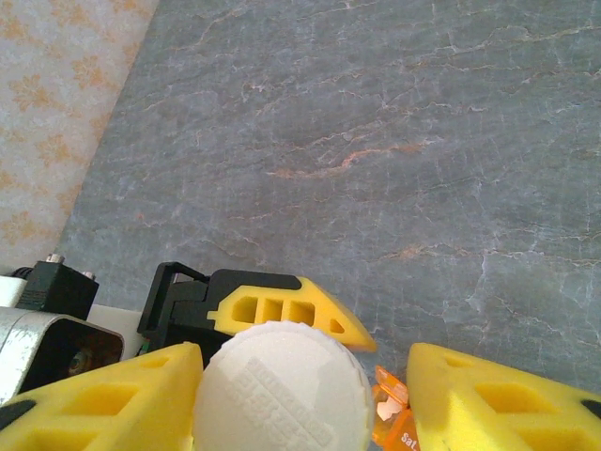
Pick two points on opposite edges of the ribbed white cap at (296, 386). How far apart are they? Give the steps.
Actual size ≈ 4.0 cm
Opposite edges: (199, 386), (369, 386)
Size in the image = 369 - 199 = 170 px
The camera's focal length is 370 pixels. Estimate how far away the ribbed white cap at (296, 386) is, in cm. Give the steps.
Depth = focal length · actual size / size in the image = 370 · 4.0 / 170 = 8.7 cm
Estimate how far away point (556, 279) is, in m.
0.27
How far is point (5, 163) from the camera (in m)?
0.56
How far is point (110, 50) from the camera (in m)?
0.63
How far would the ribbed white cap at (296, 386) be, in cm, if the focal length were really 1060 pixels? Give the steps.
Depth = focal length · actual size / size in the image = 1060 · 4.0 / 170 = 24.9 cm
